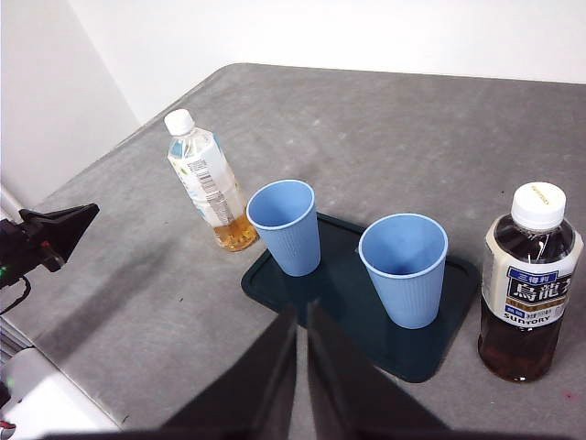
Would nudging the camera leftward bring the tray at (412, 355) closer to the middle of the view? no
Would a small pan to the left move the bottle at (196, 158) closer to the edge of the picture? no
